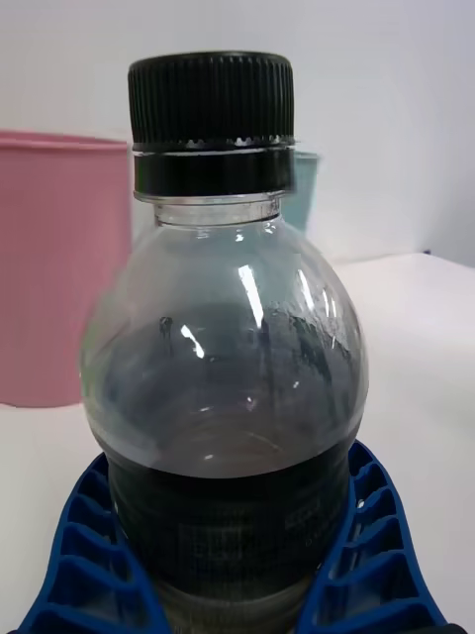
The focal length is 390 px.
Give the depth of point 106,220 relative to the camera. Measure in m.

0.307

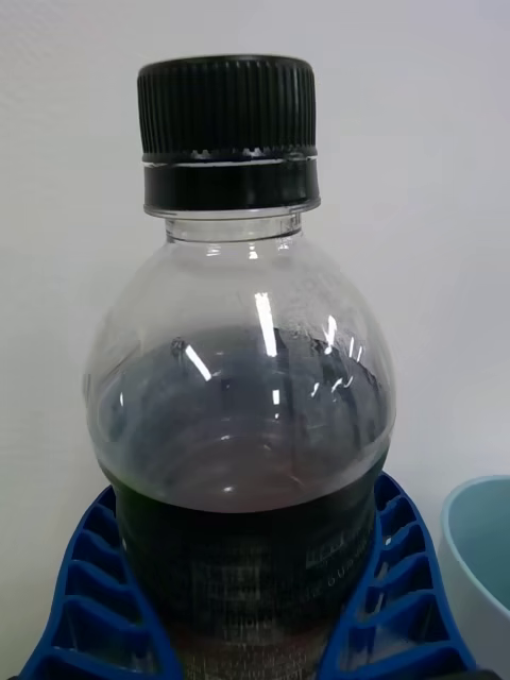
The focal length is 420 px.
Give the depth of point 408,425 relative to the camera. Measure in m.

0.345

